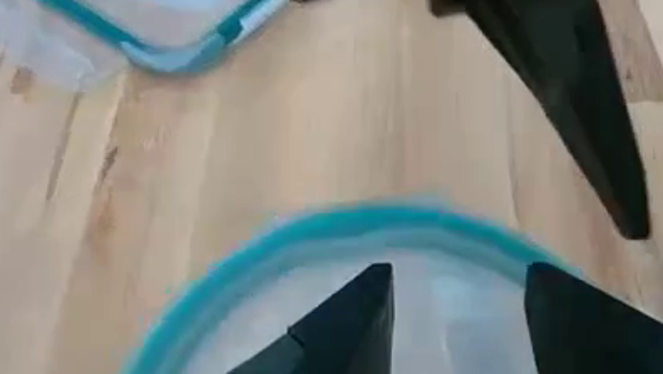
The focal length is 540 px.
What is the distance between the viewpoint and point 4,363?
0.208 meters

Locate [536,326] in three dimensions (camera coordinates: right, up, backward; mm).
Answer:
(38, -26, -95)

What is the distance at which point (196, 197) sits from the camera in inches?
9.28

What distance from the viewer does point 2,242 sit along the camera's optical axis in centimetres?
23.4

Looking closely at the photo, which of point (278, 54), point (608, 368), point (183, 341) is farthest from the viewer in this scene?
point (278, 54)

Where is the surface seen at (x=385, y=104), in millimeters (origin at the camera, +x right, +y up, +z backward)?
(26, 38, -253)

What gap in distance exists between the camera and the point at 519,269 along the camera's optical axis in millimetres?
200

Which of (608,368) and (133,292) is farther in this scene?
(133,292)

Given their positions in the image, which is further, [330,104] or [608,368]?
[330,104]

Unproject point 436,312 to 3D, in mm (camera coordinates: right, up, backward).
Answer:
(39, -47, -197)

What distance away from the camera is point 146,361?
7.86 inches

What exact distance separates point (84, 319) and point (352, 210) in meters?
0.106

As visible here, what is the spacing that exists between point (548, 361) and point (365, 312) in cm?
3.5

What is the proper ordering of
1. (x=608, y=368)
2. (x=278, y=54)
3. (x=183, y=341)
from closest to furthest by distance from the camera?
(x=608, y=368) < (x=183, y=341) < (x=278, y=54)

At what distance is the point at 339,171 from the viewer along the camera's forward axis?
235 millimetres

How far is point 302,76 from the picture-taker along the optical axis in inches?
10.49

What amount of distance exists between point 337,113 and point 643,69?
0.504ft

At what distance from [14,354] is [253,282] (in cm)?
8.6

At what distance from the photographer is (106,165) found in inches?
9.80

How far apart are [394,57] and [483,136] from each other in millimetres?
63

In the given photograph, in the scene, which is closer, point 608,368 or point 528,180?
point 608,368

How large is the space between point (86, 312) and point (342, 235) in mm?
98

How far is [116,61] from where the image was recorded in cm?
28.1
